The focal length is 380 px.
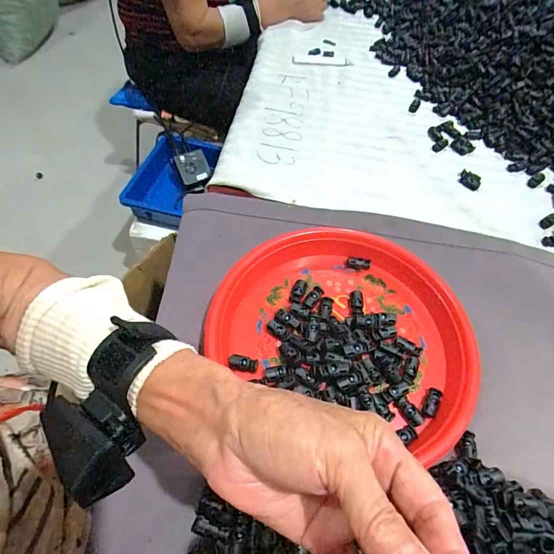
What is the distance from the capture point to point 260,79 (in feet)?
2.130

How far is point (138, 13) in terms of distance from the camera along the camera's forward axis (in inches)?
31.78

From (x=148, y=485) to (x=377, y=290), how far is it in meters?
0.292

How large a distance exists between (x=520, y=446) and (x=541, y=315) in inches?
5.24

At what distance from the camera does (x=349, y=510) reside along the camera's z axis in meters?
0.149

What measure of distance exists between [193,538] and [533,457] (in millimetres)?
299

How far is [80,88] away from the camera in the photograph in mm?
1423

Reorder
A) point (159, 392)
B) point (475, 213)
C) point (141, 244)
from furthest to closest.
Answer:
point (141, 244) → point (475, 213) → point (159, 392)

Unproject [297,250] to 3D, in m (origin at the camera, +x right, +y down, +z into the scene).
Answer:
(0.023, -0.030, 0.432)

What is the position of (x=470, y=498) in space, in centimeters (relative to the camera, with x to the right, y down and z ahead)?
(15.0, 17.3, 29.2)

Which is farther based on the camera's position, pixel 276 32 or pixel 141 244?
pixel 141 244

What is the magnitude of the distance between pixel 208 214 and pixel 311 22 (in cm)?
58.9

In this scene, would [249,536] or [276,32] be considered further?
[276,32]

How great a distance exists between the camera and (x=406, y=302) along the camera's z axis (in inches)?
16.28

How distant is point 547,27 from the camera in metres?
0.626

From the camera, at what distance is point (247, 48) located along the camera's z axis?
2.705ft

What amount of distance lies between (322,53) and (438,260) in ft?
1.582

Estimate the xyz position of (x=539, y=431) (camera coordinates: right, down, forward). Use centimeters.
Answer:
(24.4, 14.3, 34.9)

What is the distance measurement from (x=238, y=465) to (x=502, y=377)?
1.046ft

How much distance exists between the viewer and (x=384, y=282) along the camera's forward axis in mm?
428

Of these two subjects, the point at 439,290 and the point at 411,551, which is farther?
the point at 439,290

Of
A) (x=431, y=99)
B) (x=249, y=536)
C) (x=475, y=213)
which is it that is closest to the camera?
(x=249, y=536)

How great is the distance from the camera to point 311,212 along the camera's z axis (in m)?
0.480
